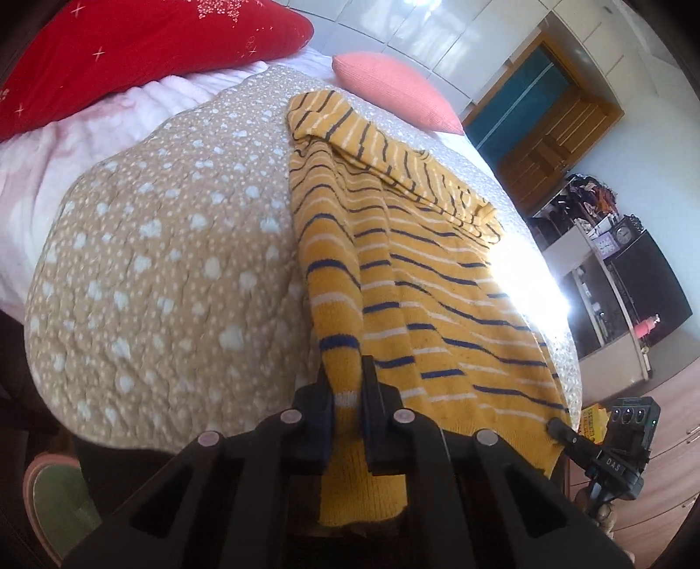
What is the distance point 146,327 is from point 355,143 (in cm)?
31.1

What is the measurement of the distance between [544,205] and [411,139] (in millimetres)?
2300

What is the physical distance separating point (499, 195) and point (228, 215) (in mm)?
796

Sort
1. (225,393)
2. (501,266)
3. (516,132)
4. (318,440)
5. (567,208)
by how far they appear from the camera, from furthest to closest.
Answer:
(516,132)
(567,208)
(501,266)
(225,393)
(318,440)

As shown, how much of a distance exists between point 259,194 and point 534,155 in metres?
3.414

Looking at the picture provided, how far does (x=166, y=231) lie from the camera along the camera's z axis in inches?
6.11

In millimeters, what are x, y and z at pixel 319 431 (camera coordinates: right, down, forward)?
(-8, 43, 75)

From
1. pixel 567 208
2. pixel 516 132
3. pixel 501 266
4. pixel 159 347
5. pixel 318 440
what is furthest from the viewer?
pixel 516 132

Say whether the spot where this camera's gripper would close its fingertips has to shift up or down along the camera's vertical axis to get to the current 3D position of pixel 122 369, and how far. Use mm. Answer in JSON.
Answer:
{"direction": "down", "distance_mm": 21}

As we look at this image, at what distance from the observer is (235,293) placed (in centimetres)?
16.8

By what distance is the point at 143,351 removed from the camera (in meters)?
0.150

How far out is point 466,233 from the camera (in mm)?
372

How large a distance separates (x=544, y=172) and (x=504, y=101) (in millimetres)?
1041

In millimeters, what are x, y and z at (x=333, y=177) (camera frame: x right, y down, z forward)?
(-13, -111, 241)

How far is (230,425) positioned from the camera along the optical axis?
7.15 inches

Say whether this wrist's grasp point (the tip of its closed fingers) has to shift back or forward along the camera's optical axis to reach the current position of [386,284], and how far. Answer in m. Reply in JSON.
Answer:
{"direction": "forward", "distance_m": 0.065}

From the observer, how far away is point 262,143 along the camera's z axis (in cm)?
27.3

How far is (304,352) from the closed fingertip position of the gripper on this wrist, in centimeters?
5.7

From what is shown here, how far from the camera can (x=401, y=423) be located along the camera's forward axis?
0.245ft

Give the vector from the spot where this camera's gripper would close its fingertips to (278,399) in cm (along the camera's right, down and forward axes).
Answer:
(-5.1, 4.4, 5.2)

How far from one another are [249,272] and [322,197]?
8.7 centimetres

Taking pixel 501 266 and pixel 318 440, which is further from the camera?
pixel 501 266

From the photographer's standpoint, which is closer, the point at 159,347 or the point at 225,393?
the point at 159,347

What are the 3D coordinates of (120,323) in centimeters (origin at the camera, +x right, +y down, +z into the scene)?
(-16.0, 2.2, 13.9)

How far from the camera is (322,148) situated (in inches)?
10.63

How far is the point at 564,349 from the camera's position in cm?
40.2

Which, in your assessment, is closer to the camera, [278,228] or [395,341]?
[395,341]
